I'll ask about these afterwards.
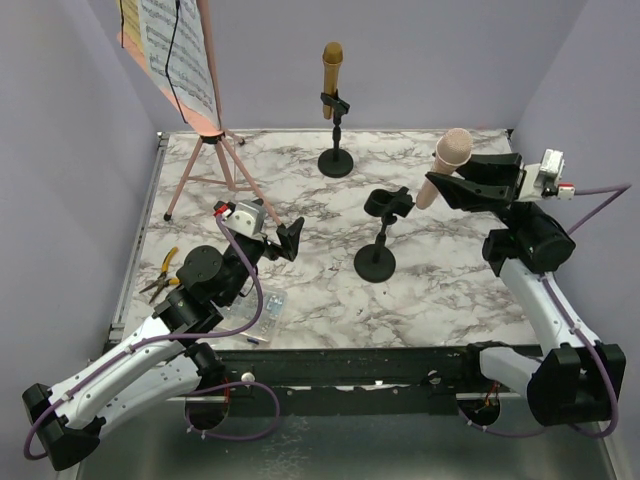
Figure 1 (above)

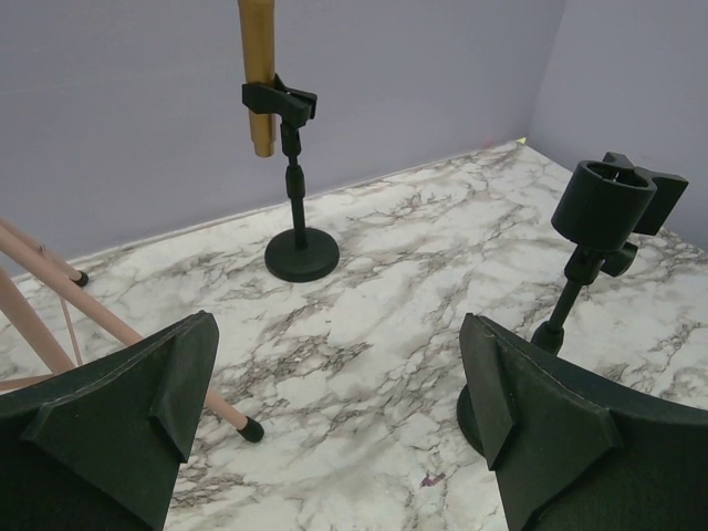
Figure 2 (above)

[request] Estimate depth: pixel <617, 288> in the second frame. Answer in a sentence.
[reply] In camera coordinates, pixel <617, 288> in the second frame has a depth of 61.1 centimeters.
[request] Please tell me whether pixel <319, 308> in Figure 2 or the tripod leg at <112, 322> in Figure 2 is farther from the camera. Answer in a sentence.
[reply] Given pixel <319, 308> in Figure 2 and the tripod leg at <112, 322> in Figure 2, the farther one from the lens is pixel <319, 308> in Figure 2.
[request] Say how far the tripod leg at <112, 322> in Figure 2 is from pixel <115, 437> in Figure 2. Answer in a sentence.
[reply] The straight-line distance between the tripod leg at <112, 322> in Figure 2 and pixel <115, 437> in Figure 2 is 30.2 centimeters.
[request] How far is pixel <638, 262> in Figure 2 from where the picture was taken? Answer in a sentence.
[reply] Measured from the camera, pixel <638, 262> in Figure 2 is 65.2 centimeters away.
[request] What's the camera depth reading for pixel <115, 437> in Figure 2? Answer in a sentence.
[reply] Pixel <115, 437> in Figure 2 has a depth from the camera of 8.8 centimeters.
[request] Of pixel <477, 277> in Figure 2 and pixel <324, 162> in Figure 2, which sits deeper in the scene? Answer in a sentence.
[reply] Of pixel <477, 277> in Figure 2 and pixel <324, 162> in Figure 2, the camera is farther from pixel <324, 162> in Figure 2.
